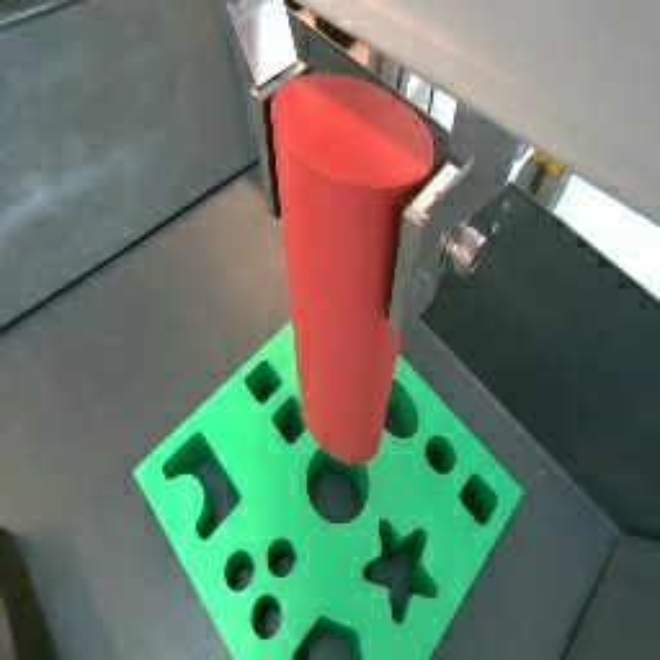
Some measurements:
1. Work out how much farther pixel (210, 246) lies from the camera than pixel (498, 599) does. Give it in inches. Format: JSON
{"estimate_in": 6.3}
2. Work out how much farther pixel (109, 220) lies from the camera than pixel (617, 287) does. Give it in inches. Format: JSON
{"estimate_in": 7.2}
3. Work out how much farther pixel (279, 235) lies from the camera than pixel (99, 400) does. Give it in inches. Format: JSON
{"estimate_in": 4.5}
